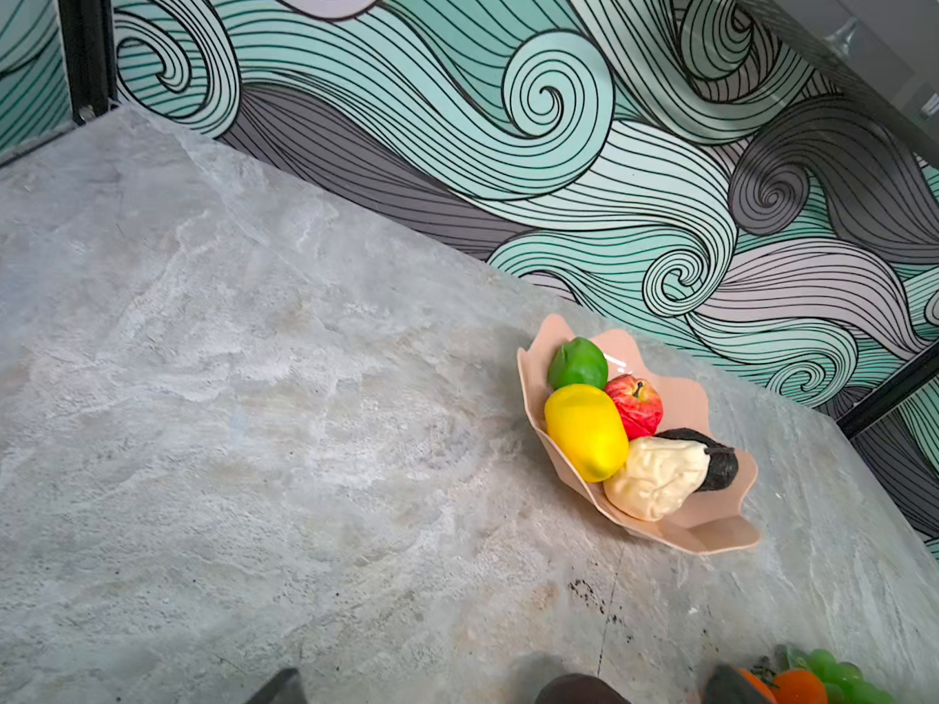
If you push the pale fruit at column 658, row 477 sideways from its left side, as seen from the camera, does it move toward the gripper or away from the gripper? away from the gripper
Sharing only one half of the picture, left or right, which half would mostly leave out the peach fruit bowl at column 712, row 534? left
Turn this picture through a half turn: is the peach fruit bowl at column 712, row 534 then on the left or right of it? left
